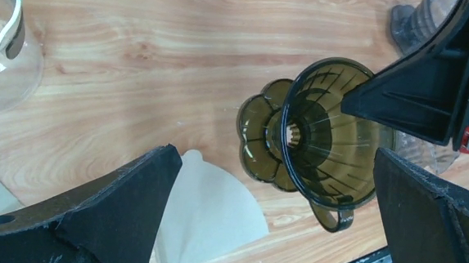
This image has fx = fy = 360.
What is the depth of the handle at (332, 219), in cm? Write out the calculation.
True size ≈ 2.6 cm
Edges: (315, 216), (351, 223)
Size in pixels = sqrt((351 - 315)^2 + (223 - 216)^2) = 37 px
Depth = focal length * true size / size in pixels = 360 * 2.6 / 37 = 25.3 cm
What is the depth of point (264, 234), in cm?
38.5
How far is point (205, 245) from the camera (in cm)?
35.2
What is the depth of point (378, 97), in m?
0.257
